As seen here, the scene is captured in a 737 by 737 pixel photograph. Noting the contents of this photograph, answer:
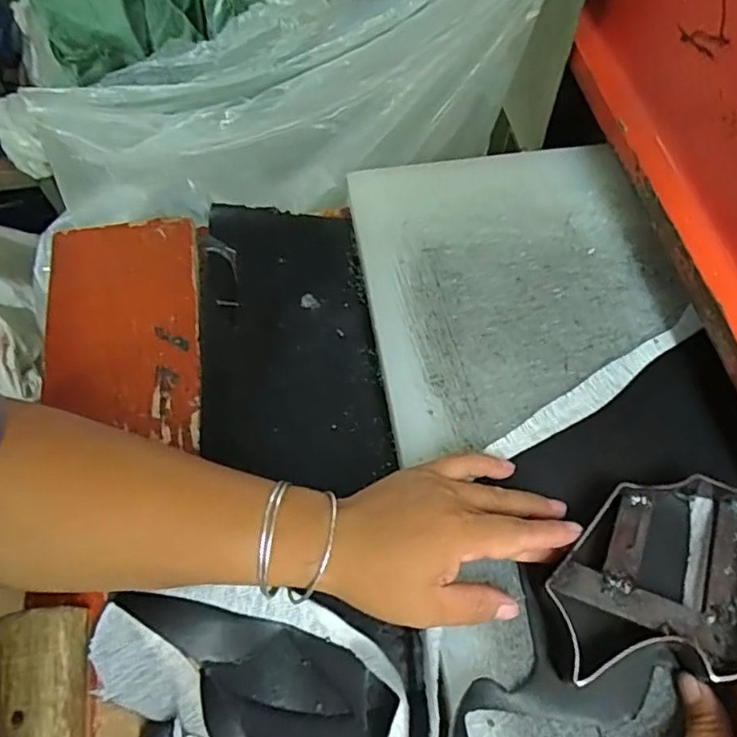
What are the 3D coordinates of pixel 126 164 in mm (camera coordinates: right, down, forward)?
(-243, -209, 631)

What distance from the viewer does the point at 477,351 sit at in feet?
1.430

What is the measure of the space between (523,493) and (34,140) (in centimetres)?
93.4

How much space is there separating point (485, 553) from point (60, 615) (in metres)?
0.234

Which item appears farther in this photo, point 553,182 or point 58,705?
point 553,182

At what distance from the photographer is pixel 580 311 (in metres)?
0.448

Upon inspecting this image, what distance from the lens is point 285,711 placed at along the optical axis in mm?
361

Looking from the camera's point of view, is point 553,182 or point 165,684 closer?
point 165,684

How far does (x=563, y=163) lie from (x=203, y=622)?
0.455m

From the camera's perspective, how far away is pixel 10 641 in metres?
0.334

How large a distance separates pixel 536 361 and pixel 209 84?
44.5 cm

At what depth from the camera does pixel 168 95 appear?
63.4 cm

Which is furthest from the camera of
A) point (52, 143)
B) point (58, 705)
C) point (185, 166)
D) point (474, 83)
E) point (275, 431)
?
point (52, 143)

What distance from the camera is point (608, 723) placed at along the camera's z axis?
1.067 feet

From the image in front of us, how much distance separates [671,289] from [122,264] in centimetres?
43.8

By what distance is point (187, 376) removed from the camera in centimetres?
44.9

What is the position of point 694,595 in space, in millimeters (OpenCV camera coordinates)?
(196, 136, 340)

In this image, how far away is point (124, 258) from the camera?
495 millimetres

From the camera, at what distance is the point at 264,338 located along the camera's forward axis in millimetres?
473

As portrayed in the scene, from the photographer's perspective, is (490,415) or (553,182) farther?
(553,182)

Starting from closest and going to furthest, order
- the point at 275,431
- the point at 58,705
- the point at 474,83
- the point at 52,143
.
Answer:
the point at 58,705
the point at 275,431
the point at 474,83
the point at 52,143

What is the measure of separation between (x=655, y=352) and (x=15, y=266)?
53.75 inches

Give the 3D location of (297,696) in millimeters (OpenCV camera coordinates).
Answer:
(-41, 198, 366)
